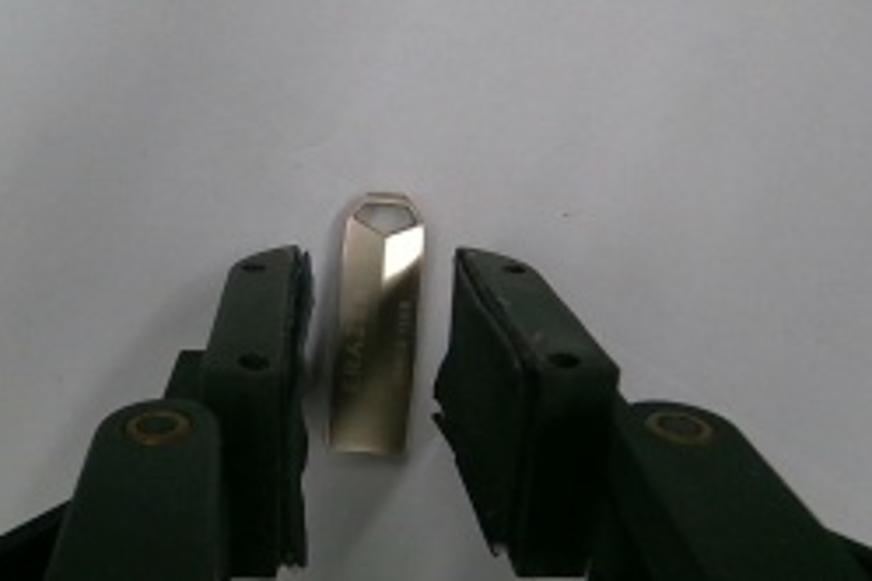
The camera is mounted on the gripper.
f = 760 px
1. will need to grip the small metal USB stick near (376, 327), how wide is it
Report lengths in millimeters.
12 mm
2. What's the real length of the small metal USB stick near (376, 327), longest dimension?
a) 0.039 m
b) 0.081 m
a
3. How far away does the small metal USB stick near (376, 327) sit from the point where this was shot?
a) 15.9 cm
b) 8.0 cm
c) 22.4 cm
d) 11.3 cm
d
